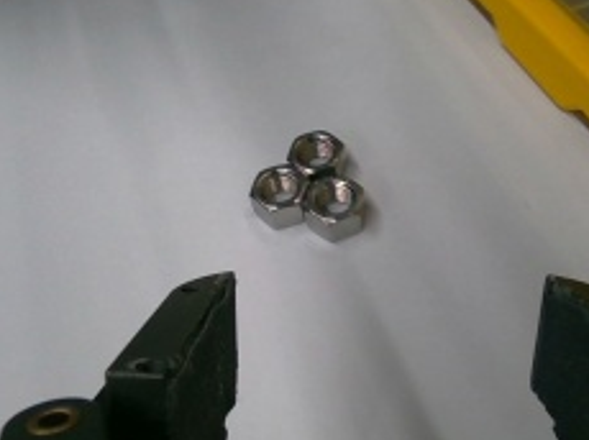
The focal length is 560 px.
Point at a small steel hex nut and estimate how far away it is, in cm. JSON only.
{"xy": [277, 188], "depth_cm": 21.4}
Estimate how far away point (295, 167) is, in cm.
21.1
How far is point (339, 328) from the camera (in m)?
0.190
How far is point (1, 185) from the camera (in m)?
0.240
